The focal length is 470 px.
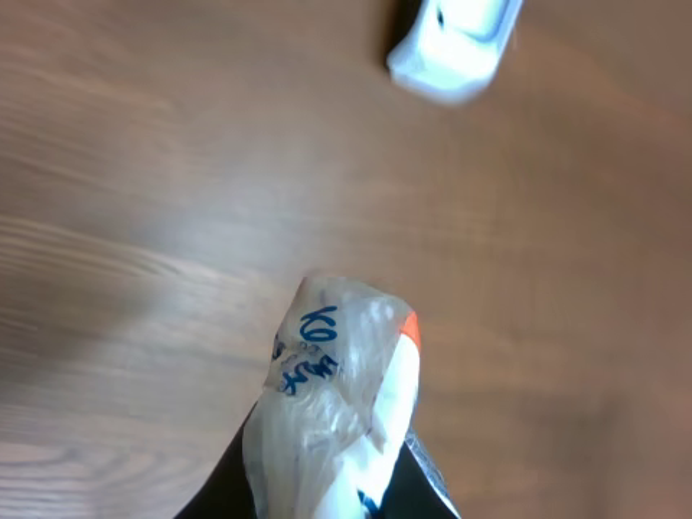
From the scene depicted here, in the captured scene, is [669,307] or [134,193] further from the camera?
[669,307]

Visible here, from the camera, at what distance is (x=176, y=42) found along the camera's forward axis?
37.3 centimetres

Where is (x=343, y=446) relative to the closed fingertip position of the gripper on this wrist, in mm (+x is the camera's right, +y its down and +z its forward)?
(7, -7, -28)

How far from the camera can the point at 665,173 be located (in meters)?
0.672

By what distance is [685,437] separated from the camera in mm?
706

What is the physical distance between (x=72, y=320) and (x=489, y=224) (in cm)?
41.9

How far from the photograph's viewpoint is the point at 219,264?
39.2 centimetres

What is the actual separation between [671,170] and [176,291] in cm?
68.0

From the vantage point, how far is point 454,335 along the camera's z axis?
0.510 meters

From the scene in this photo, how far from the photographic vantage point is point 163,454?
375mm

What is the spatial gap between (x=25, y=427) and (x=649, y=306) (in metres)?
0.733

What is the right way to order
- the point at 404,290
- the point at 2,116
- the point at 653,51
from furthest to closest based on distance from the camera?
1. the point at 653,51
2. the point at 404,290
3. the point at 2,116

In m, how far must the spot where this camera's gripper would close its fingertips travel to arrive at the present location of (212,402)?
0.328

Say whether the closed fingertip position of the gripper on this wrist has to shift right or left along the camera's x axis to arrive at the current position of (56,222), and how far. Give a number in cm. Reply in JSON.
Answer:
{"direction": "left", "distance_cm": 20.9}

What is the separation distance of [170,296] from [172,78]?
0.582 ft

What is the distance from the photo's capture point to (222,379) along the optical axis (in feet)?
1.298

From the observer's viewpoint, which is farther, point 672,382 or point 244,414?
point 672,382

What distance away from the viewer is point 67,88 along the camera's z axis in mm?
337

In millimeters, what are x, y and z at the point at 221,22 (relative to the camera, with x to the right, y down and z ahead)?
(-106, -201, 389)

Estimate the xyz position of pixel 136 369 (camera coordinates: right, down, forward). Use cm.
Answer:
(-16.8, 8.8, 36.3)

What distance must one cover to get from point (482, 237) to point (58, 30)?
1.427ft

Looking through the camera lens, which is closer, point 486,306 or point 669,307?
point 486,306

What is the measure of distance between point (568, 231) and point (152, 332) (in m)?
0.488

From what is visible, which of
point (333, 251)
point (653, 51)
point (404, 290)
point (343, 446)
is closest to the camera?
point (343, 446)

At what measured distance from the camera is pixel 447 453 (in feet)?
1.671

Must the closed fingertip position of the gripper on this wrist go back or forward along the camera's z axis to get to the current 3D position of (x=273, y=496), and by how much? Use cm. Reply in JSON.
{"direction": "back", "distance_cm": 3.6}

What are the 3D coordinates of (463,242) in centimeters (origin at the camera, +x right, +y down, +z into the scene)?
(12.5, -1.8, 51.2)
